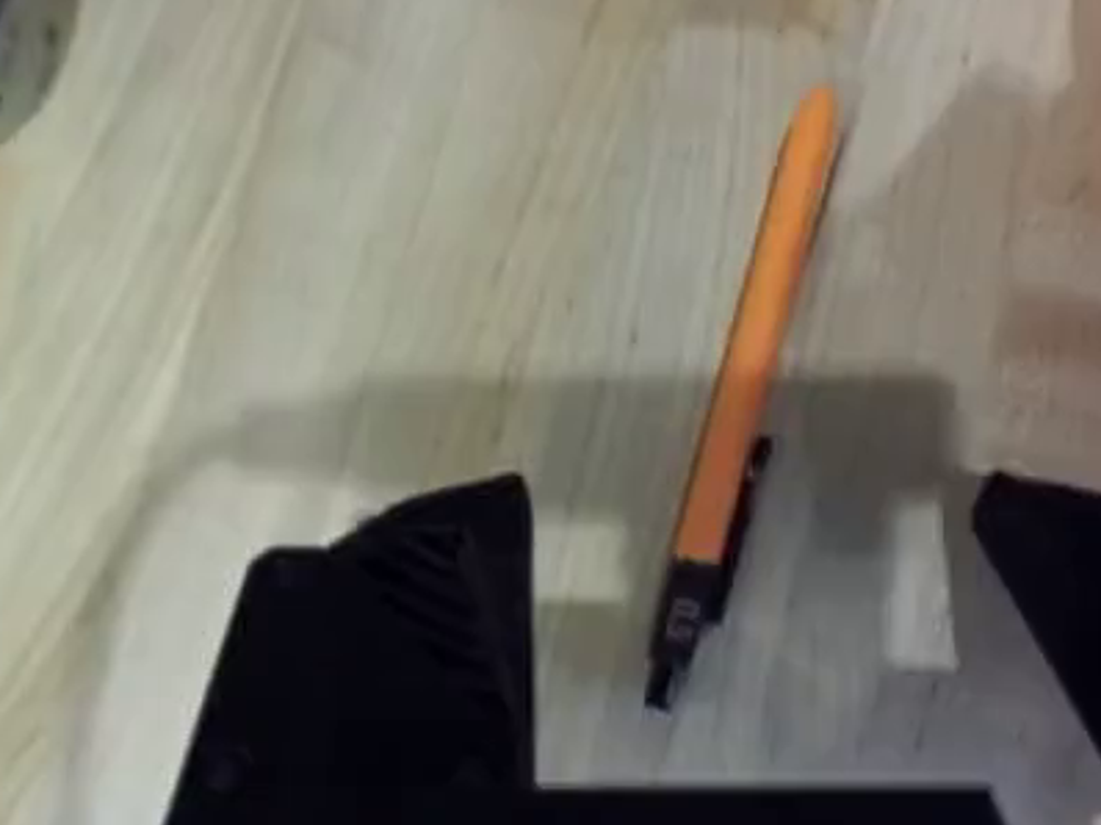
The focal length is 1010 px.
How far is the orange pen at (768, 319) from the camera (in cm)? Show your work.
Real span ≈ 14.4 cm
Endpoints: (663, 706), (830, 92)
Span in the image = √((830 − 663)² + (706 − 92)²) = 636 px
Depth = focal length × real span / span in the image = 1010 × 14.4 / 636 = 22.9 cm
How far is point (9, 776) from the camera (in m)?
0.24
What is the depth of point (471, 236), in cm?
24.3
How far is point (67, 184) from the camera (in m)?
0.25
